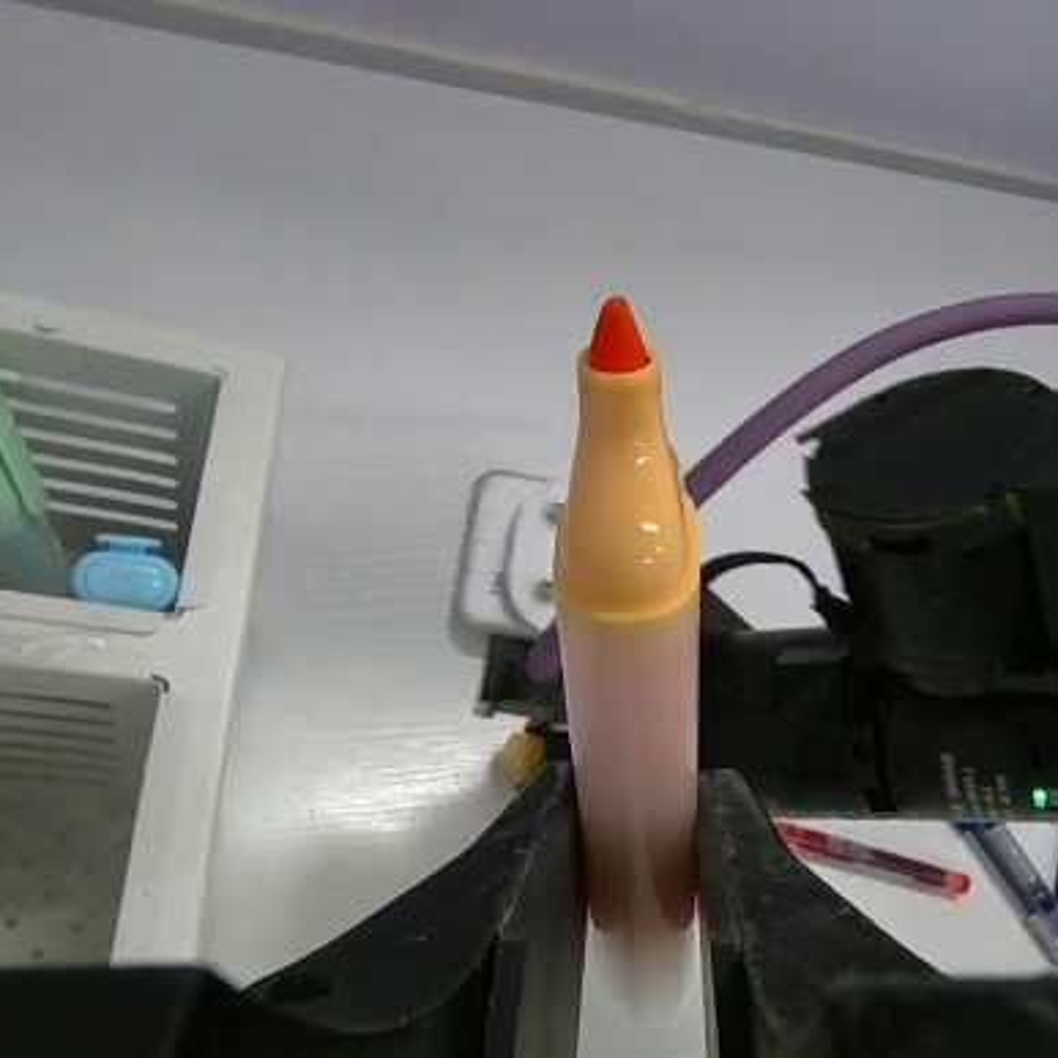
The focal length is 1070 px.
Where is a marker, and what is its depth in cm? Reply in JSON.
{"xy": [627, 534], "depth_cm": 9.7}
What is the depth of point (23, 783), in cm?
29.8
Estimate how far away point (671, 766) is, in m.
0.118
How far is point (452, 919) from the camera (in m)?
0.090
